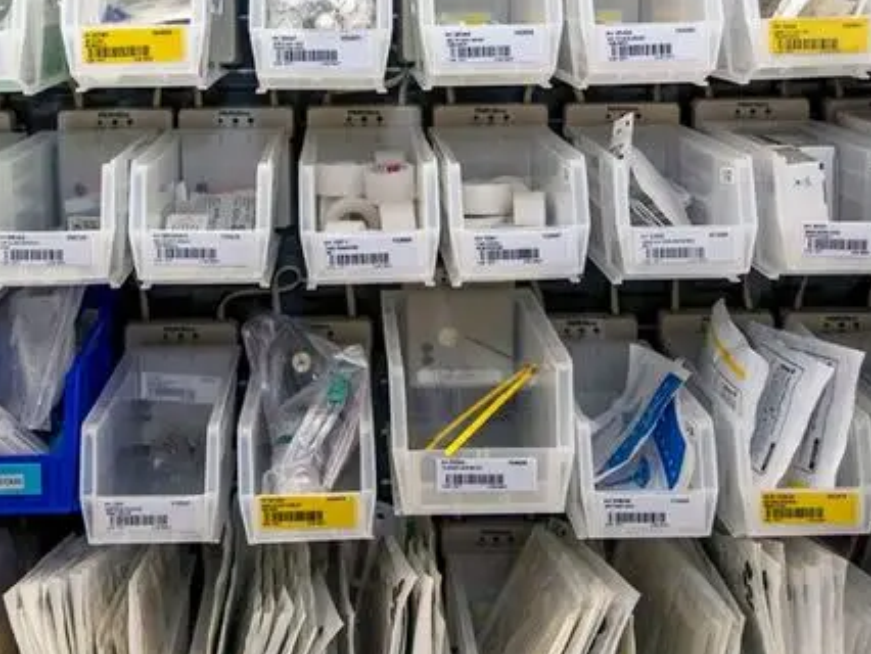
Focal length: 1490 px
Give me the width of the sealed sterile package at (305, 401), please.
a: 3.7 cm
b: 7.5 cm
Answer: b: 7.5 cm
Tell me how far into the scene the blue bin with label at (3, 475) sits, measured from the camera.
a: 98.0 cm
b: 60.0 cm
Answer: a: 98.0 cm
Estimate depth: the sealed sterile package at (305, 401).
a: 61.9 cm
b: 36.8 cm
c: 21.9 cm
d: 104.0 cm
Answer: d: 104.0 cm
